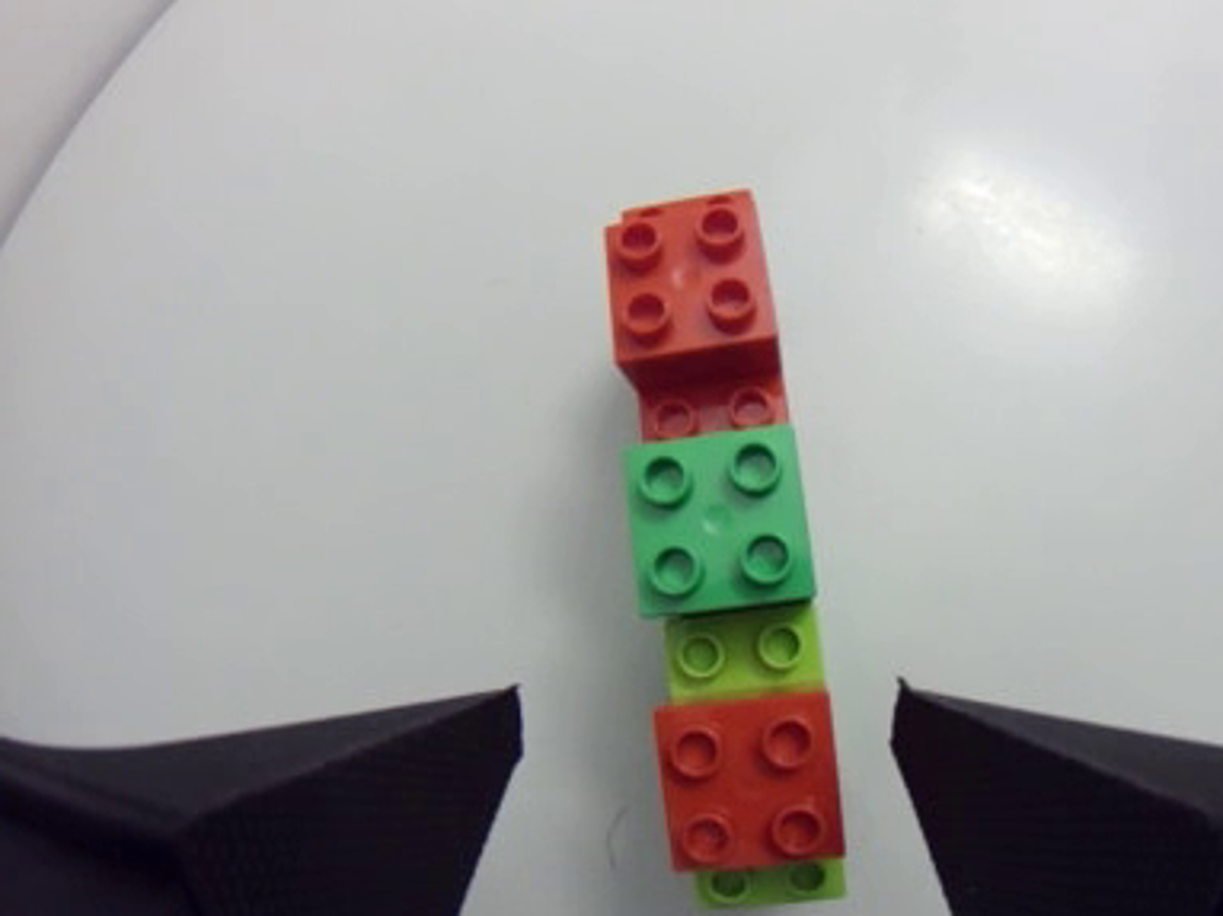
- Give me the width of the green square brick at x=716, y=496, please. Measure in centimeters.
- In reality, the green square brick at x=716, y=496 is 3.1 centimeters wide.
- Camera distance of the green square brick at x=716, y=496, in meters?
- The depth of the green square brick at x=716, y=496 is 0.127 meters.
